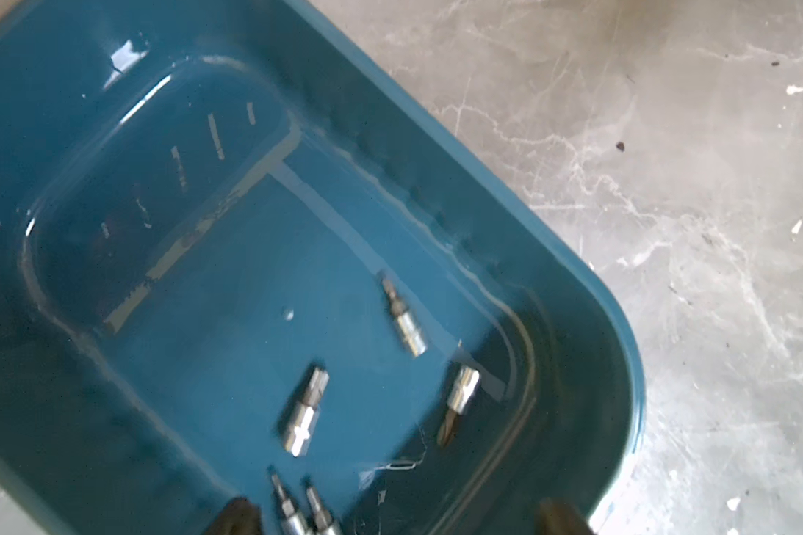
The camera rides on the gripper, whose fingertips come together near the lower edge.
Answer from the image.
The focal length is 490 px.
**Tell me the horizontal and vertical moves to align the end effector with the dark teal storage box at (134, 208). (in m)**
left by 0.112 m, then up by 0.005 m

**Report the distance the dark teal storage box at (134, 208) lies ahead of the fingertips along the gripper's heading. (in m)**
~0.138 m

